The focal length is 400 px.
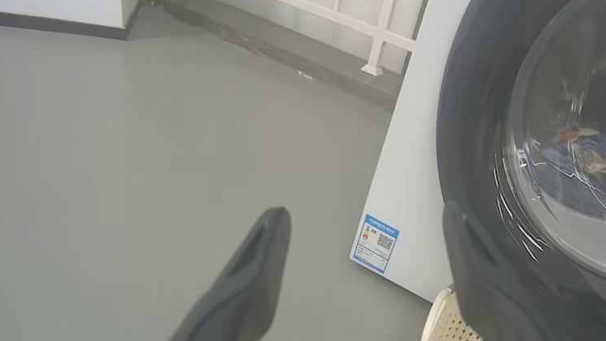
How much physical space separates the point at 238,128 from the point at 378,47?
55.7cm

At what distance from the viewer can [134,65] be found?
4.264 ft

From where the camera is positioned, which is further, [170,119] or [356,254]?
[170,119]

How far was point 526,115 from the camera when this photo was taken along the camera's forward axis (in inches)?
18.02

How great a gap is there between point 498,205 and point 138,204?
0.635 meters

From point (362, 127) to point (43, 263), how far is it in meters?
0.796

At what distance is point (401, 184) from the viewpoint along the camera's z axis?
1.942 feet

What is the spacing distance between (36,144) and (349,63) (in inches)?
35.90

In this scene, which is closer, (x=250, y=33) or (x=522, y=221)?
(x=522, y=221)

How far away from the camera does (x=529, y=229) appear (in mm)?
467

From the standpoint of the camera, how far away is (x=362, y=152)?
1.043 meters

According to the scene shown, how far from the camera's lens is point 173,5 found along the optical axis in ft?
5.238

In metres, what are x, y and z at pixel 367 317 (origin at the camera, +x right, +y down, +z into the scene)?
(0.104, 0.238, 0.634)

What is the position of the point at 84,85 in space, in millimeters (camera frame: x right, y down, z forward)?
(-585, -233, 1156)

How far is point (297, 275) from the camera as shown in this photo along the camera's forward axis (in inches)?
27.22

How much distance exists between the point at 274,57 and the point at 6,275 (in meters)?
1.066

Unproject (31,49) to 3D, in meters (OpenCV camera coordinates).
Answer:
(-0.817, -0.369, 1.298)

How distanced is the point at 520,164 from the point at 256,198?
530mm

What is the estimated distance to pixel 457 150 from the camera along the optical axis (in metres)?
0.490

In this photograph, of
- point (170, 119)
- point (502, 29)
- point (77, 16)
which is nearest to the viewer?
point (502, 29)

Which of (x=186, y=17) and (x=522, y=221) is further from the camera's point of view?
(x=186, y=17)

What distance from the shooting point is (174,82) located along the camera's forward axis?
48.54 inches

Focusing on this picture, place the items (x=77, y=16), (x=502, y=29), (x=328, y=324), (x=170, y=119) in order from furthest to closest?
(x=77, y=16)
(x=170, y=119)
(x=328, y=324)
(x=502, y=29)
